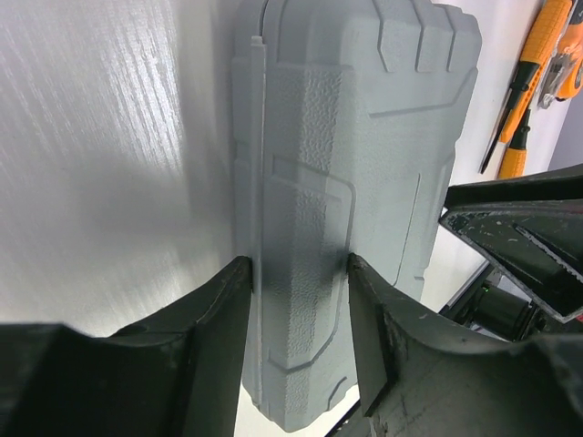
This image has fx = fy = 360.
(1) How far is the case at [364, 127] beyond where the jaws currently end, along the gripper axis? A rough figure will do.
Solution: Estimated 2cm.
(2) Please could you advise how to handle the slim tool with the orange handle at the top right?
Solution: Hold it by its handle
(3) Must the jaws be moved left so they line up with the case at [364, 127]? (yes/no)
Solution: no
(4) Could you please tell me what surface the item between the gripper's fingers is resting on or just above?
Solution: A pale tabletop
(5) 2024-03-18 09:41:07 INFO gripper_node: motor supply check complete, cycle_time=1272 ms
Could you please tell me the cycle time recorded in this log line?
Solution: The recorded cycle time is 1272 ms.
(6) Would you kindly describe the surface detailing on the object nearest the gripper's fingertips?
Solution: Raised panels and grooved lines
